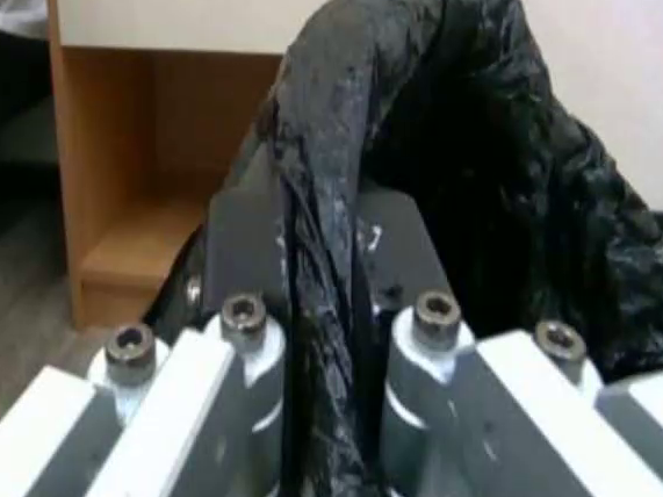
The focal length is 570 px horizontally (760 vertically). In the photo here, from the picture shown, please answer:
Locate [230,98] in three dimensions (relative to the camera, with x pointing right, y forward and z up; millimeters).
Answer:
(-164, 882, 180)

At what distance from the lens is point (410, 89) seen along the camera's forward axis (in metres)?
0.160

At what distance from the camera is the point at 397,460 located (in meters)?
0.095

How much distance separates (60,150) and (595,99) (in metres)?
0.754

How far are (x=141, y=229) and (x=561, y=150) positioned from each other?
0.638 m

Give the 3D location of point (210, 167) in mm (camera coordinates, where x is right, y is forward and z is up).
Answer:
(-203, 919, 100)

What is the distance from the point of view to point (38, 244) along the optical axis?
835 mm

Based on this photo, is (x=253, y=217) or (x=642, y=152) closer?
(x=253, y=217)

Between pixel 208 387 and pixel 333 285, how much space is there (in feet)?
0.114

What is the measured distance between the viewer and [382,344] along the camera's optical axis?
96 millimetres

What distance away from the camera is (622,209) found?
0.206 m

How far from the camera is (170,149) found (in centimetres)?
91.3

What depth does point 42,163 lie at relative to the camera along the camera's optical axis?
93.9 cm

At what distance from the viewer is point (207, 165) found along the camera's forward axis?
920 millimetres

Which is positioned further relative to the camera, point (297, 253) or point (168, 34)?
point (168, 34)

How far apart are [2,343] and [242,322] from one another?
68.6 centimetres

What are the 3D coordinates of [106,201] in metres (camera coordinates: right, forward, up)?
(-0.300, 0.717, 0.046)

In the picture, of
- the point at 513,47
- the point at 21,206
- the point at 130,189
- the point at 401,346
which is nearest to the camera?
the point at 401,346

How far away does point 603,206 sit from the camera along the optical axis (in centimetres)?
20.3

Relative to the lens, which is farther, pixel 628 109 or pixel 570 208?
pixel 628 109

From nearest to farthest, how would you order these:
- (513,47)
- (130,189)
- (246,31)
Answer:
(513,47), (246,31), (130,189)

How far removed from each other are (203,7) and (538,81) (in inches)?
17.00
